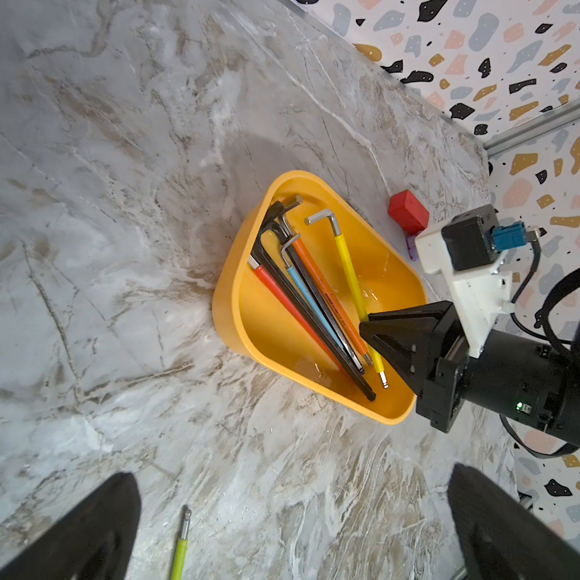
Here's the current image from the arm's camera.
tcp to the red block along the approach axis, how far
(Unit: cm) 38.3 centimetres
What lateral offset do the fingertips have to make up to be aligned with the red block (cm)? 15.4 centimetres right
